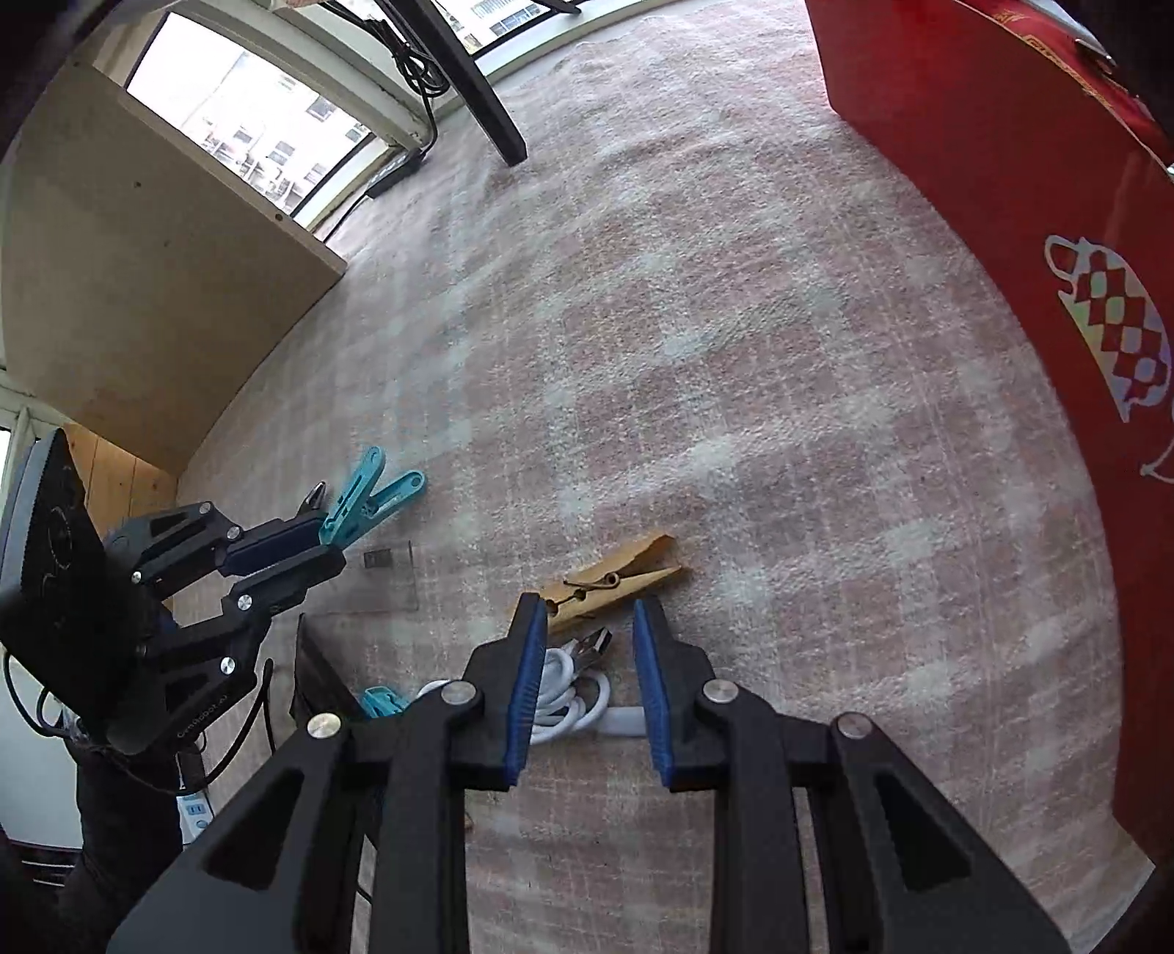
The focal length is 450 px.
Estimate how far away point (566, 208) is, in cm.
17.7
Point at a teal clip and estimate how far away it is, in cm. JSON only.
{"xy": [356, 511], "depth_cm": 16.8}
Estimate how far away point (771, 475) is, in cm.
12.0
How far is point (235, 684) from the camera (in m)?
0.120
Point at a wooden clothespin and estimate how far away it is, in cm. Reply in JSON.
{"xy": [625, 571], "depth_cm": 12.7}
